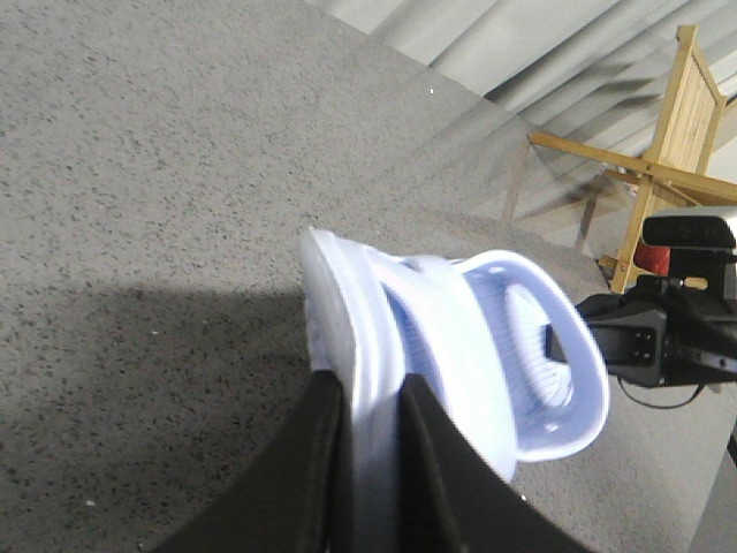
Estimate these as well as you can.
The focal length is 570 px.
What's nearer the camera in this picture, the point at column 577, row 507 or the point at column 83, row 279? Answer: the point at column 83, row 279
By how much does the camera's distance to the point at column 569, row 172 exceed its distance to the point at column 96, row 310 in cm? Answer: about 89.2 cm
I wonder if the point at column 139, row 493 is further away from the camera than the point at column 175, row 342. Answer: no
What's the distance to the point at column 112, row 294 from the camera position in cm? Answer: about 25.6 cm
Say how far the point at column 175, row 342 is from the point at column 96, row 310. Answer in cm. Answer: about 3.9 cm
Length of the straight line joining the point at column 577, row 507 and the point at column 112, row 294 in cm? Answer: about 43.3 cm
